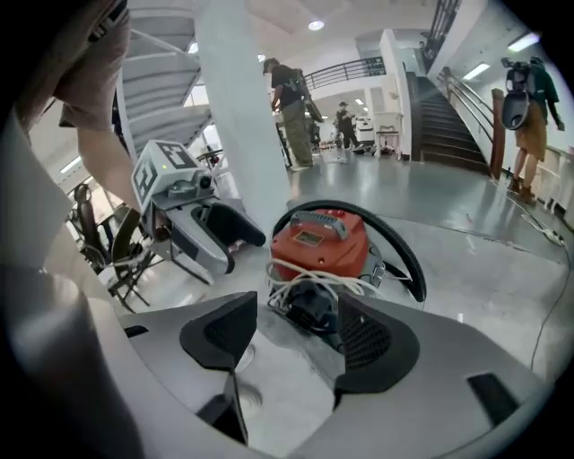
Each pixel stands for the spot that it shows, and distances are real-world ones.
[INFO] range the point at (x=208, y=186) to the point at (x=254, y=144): 58.1 cm
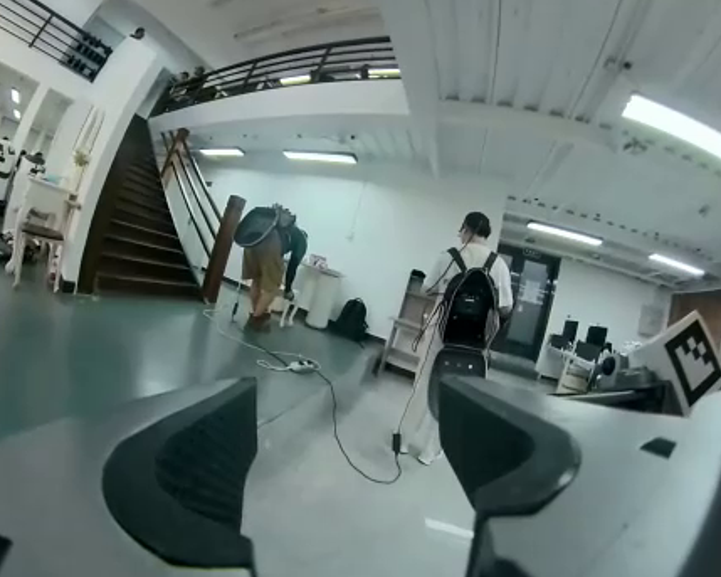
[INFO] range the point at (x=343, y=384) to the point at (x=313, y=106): 283.2 cm
